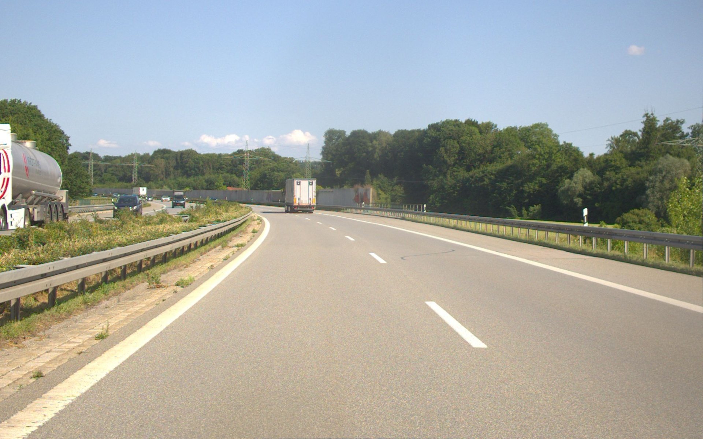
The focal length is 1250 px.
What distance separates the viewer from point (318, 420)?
28.2 feet

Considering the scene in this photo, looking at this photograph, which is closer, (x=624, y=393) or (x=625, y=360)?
(x=624, y=393)

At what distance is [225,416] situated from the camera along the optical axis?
8.83m

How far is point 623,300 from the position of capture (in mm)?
18899

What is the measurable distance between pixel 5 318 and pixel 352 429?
23.4 feet

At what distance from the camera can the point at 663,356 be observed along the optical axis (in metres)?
12.2

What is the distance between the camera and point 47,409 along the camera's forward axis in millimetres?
9043

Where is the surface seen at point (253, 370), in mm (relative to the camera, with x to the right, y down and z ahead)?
(-841, 1365, 11082)

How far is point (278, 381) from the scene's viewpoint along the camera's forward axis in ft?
34.3

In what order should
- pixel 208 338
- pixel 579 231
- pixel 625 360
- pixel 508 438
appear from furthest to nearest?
pixel 579 231 → pixel 208 338 → pixel 625 360 → pixel 508 438

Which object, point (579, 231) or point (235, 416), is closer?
point (235, 416)

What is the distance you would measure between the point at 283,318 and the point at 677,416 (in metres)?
7.88

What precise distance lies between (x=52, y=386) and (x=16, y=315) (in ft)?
14.6

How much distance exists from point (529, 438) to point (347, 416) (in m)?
1.38

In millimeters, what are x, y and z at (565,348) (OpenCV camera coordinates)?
(2224, 1365, 12910)

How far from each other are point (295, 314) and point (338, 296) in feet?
10.4

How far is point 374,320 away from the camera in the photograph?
15833 mm

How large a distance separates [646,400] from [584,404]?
47 centimetres

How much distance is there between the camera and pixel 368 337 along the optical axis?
13.8m

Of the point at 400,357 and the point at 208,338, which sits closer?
the point at 400,357

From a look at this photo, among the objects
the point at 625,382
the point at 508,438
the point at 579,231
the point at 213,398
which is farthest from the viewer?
the point at 579,231

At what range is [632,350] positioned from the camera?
1267 centimetres

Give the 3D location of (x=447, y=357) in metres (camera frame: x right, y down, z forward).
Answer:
(0.94, 1.36, 12.02)
